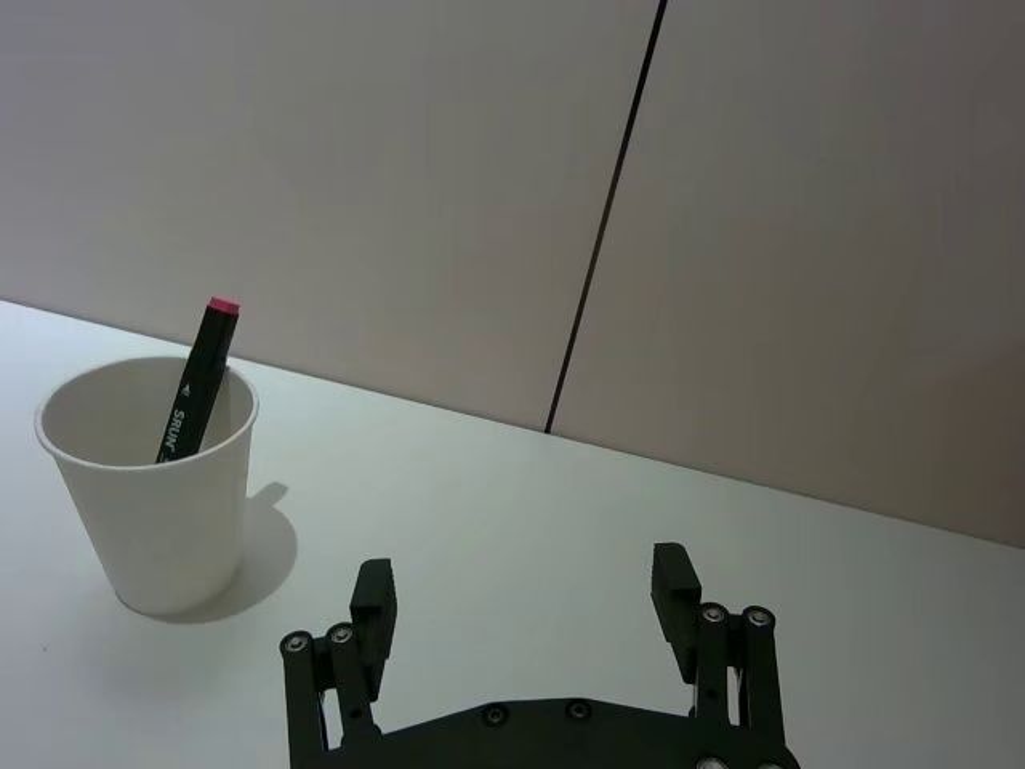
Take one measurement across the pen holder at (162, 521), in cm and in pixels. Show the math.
Physical size ≈ 12.8 cm
Opposite edges: (120, 362), (228, 580)
Apparent size = √((228 - 120)² + (580 - 362)²) = 243 px
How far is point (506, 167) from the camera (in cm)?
41.5
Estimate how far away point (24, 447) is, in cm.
40.1
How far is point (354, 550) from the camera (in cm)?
38.9
